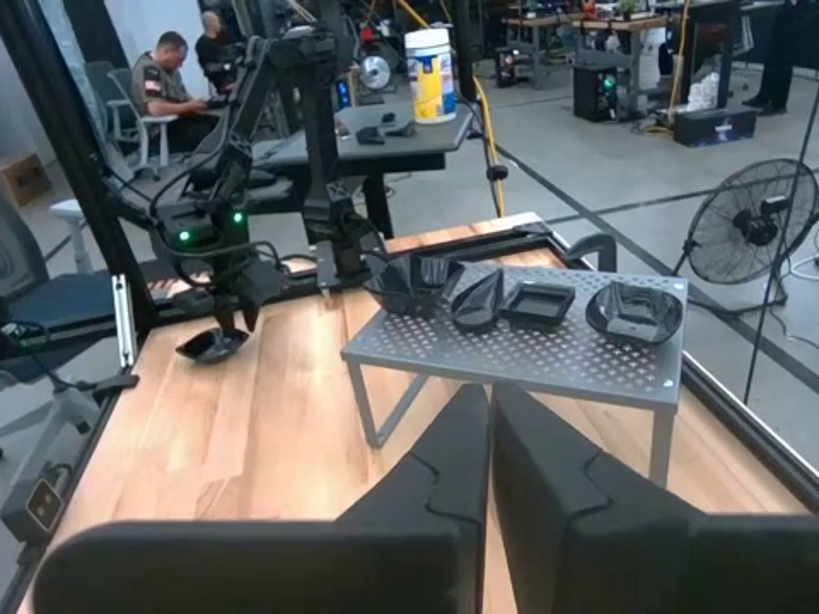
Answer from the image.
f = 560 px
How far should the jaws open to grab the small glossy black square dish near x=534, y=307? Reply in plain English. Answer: About 2.6 inches.
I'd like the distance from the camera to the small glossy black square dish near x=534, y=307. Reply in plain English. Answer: It's 21.7 inches away.
